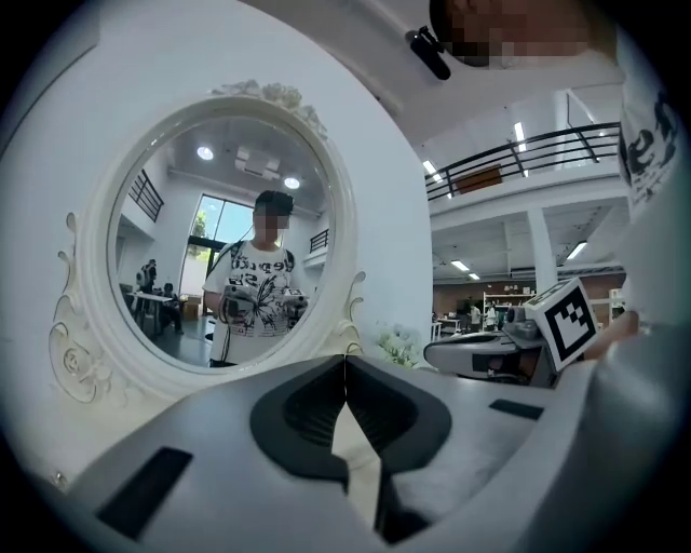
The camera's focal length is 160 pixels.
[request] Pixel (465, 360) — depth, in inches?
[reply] 5.5 in
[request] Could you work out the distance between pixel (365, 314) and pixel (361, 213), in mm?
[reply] 293 mm
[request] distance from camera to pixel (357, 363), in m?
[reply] 0.098 m
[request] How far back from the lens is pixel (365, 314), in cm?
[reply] 43.6 cm
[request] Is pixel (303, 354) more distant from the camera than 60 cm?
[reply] no
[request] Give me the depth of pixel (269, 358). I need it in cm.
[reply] 26.0 cm
